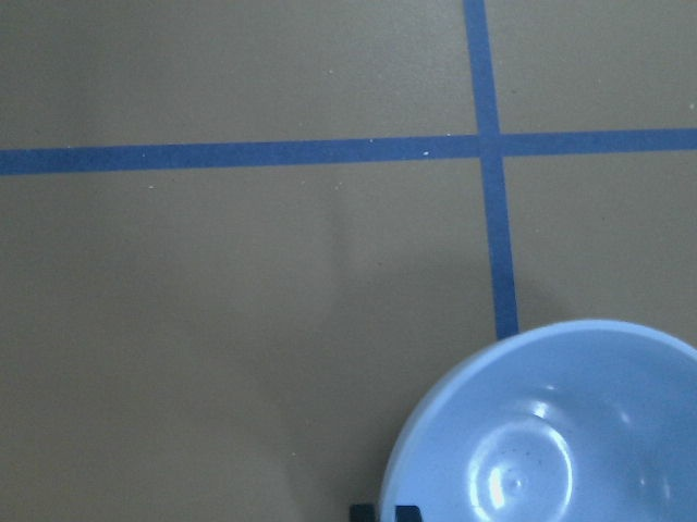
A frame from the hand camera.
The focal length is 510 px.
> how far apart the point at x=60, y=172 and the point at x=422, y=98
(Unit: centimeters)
15.1
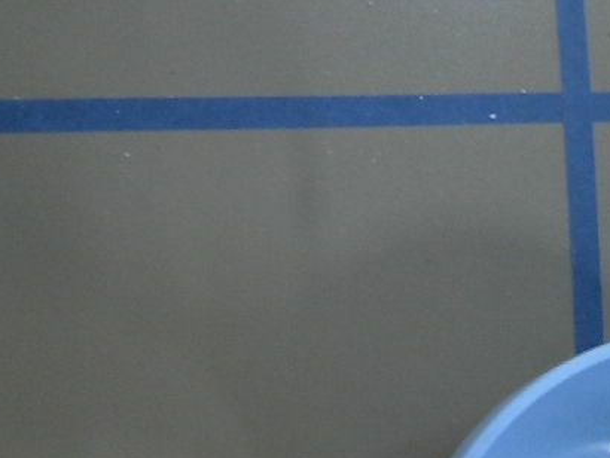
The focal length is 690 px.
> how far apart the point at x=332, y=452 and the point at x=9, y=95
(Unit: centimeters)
14.4
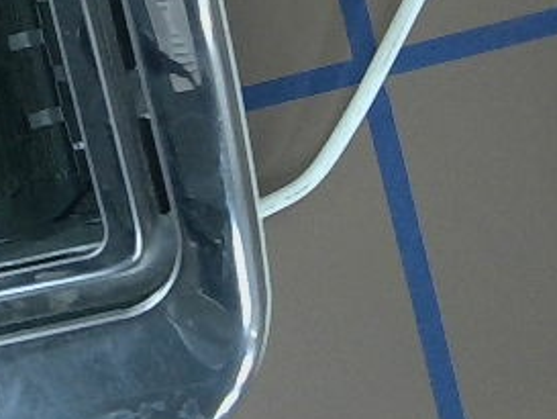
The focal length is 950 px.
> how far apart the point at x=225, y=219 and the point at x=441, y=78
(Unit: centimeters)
20.5
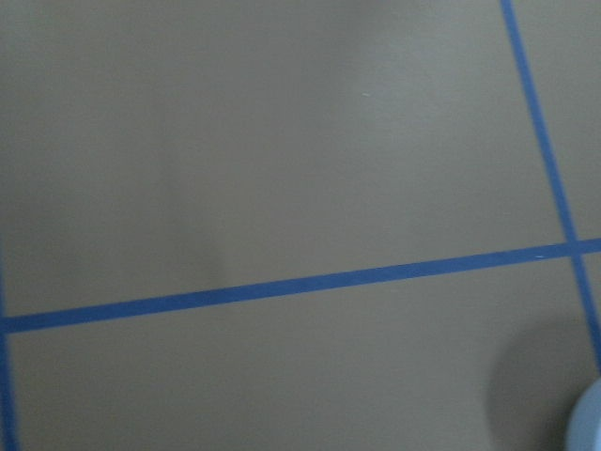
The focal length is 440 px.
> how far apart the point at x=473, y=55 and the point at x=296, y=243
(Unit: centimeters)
20.4
